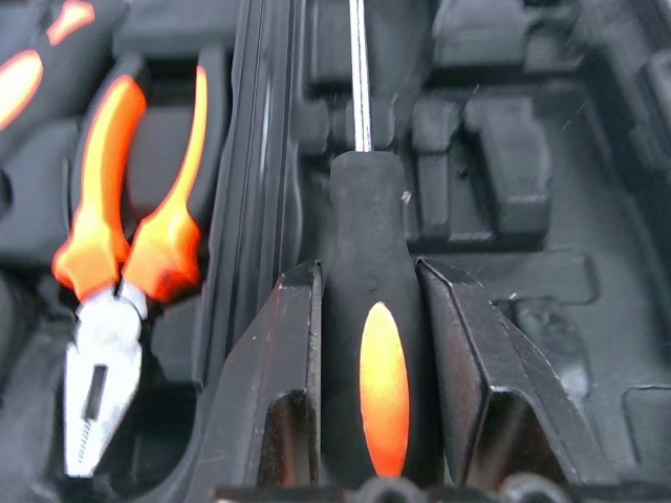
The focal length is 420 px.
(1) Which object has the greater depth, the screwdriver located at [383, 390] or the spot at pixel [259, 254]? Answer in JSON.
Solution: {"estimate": "spot at pixel [259, 254]"}
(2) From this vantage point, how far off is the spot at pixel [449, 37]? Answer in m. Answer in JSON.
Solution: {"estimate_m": 0.157}
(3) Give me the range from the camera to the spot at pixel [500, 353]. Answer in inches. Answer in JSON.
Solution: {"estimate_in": 2.5}
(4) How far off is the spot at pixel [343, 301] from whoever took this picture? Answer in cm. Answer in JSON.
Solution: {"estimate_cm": 8.2}
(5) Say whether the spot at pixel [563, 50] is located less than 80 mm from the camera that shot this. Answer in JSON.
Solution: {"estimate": false}
